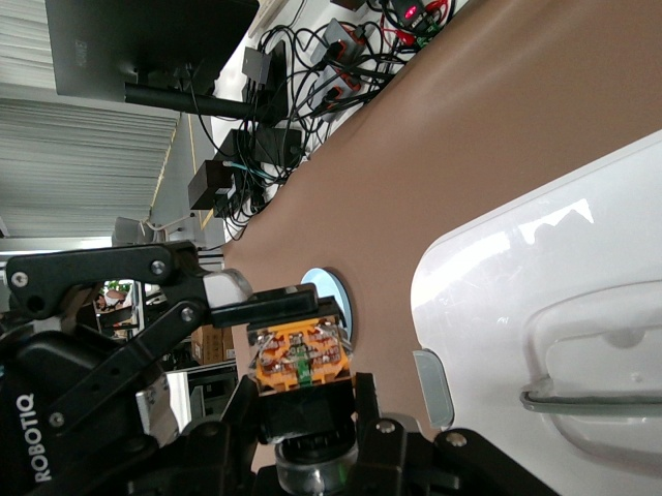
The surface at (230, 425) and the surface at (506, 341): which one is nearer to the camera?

the surface at (230, 425)

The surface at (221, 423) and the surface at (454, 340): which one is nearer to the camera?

the surface at (221, 423)

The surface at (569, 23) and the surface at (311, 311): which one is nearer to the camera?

the surface at (311, 311)

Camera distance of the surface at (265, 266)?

approximately 104.3 cm

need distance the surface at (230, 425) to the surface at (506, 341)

approximately 21.7 cm

